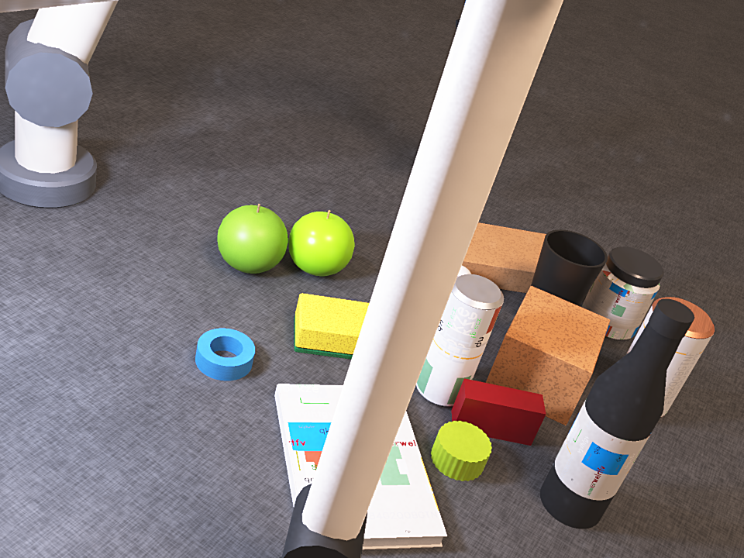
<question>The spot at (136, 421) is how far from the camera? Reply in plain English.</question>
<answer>Maybe 766 mm.</answer>
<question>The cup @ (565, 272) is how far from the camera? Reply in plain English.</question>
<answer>Maybe 953 mm.</answer>
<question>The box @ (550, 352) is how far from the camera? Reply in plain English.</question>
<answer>Maybe 866 mm.</answer>
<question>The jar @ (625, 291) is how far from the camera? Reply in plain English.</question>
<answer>Maybe 1000 mm.</answer>
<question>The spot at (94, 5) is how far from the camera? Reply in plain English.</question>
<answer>Maybe 893 mm.</answer>
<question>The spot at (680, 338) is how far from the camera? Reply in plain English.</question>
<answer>Maybe 679 mm.</answer>
